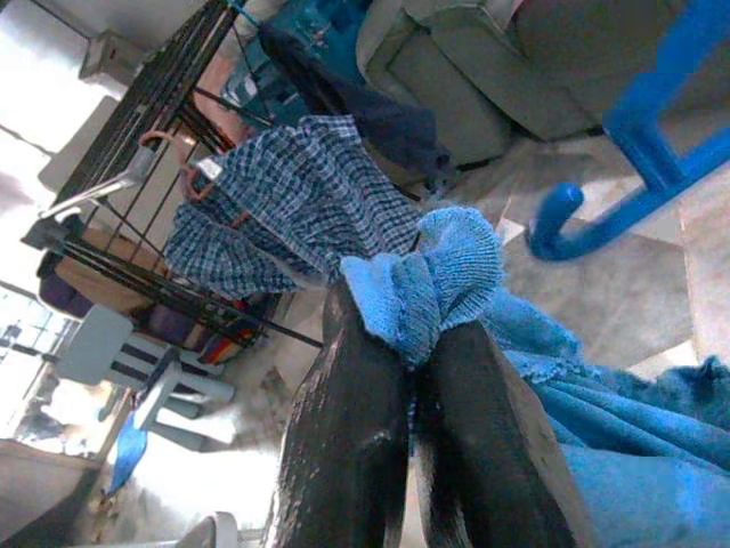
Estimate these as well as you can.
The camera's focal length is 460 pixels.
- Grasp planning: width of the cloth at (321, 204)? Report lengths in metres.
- 0.261 metres
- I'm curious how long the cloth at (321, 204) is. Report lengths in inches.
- 15.7 inches
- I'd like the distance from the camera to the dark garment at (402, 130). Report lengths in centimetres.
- 77.6 centimetres
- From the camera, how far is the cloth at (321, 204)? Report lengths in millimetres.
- 743 millimetres
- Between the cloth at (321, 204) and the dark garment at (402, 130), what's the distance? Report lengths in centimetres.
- 18.8 centimetres
